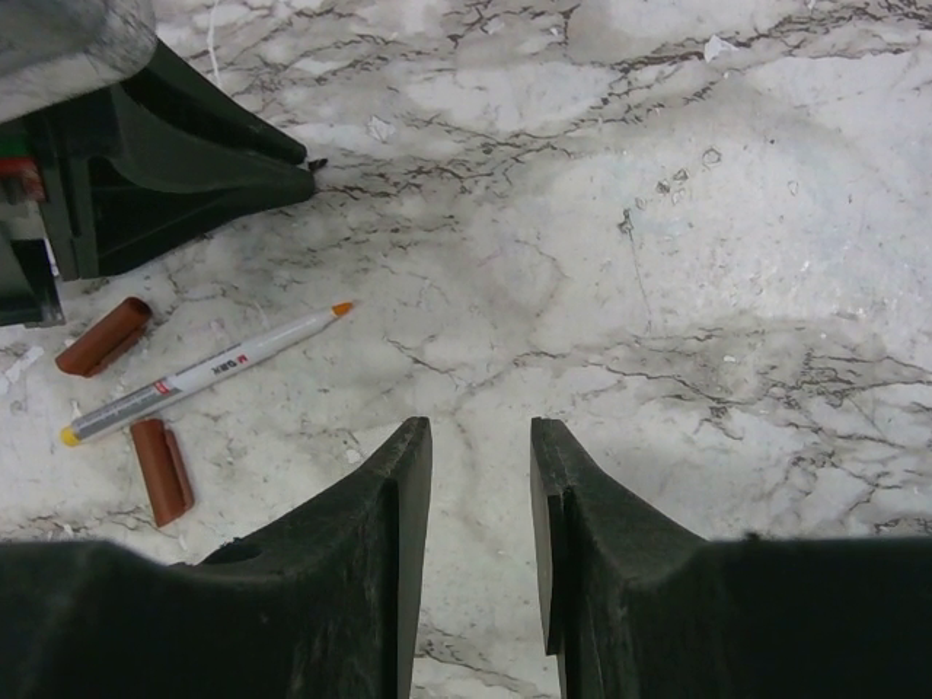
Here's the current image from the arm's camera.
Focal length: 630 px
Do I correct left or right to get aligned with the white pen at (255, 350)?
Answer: left
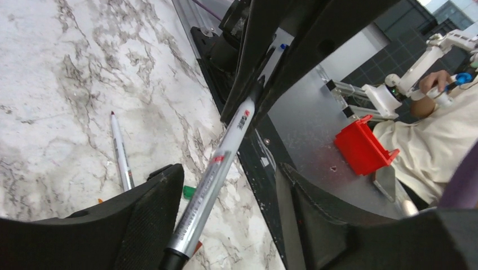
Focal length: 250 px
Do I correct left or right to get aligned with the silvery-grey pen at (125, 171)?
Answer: left
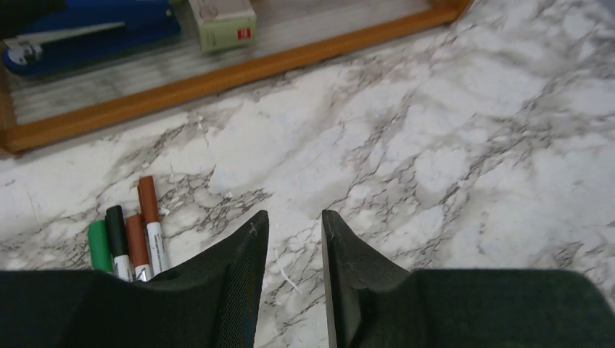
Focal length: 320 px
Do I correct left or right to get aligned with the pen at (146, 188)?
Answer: left
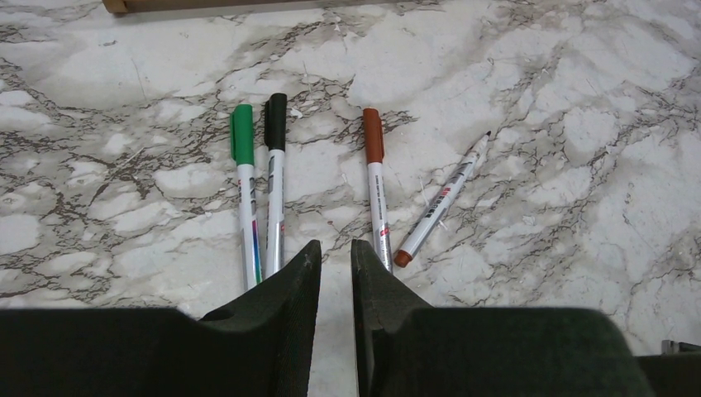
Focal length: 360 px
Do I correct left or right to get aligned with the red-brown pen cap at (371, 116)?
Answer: right
